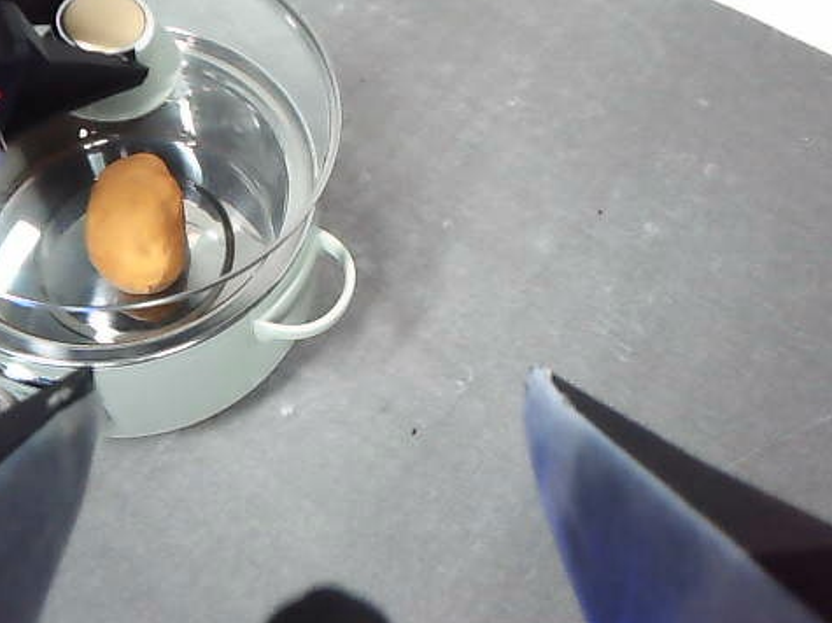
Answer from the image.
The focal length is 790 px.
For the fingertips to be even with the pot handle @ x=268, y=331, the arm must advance 26.9 cm.
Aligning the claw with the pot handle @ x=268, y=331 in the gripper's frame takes 2.5 cm to the left and 13.4 cm down.
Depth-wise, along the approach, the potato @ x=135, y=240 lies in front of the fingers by 32.5 cm.
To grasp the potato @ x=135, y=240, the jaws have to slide left.
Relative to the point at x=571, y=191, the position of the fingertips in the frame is lower.
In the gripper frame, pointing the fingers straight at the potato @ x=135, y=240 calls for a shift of 10.7 cm to the left and 10.3 cm down.
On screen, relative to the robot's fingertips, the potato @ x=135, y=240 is higher.
